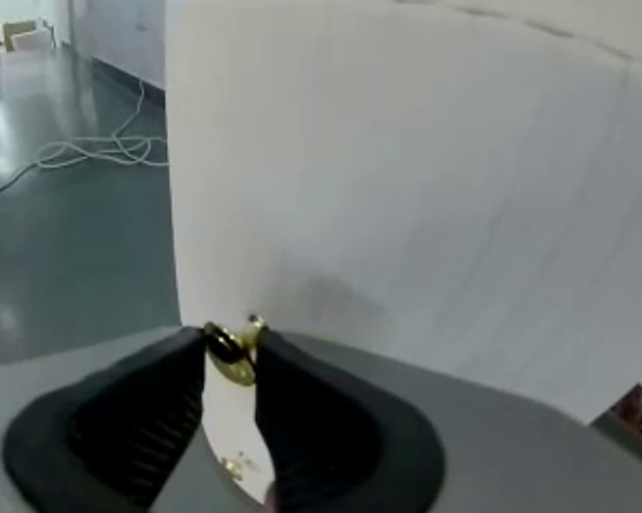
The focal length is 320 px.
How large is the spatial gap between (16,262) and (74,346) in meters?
0.265

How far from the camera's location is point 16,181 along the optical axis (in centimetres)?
65.9

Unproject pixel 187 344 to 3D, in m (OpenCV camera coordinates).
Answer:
(-0.040, 0.029, 0.099)

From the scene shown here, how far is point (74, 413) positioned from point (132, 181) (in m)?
0.910

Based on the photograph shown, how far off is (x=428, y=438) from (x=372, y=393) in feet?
0.056

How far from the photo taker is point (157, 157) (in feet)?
3.027

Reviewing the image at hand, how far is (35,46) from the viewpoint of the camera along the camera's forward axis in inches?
107.28

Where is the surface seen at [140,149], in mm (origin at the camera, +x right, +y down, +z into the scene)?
(-605, -349, 939)

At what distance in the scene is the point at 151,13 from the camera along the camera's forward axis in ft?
3.463

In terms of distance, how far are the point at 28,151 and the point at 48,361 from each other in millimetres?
895

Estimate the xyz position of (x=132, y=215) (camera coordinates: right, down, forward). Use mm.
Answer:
(-451, -83, 692)

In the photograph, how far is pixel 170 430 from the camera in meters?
0.093

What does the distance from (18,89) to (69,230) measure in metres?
1.726

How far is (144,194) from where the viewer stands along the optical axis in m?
0.767

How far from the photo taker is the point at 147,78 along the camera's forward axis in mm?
1293

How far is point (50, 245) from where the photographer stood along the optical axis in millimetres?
549

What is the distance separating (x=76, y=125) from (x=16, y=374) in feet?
3.724

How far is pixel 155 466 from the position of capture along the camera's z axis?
86mm

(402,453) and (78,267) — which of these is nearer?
(402,453)

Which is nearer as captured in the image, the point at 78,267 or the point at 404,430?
the point at 404,430
